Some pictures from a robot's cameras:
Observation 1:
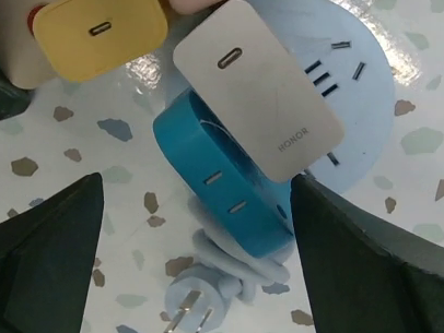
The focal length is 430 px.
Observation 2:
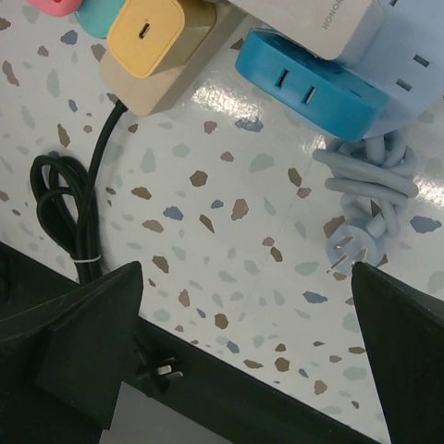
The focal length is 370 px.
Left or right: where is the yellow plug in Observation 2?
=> left
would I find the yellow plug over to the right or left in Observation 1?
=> left
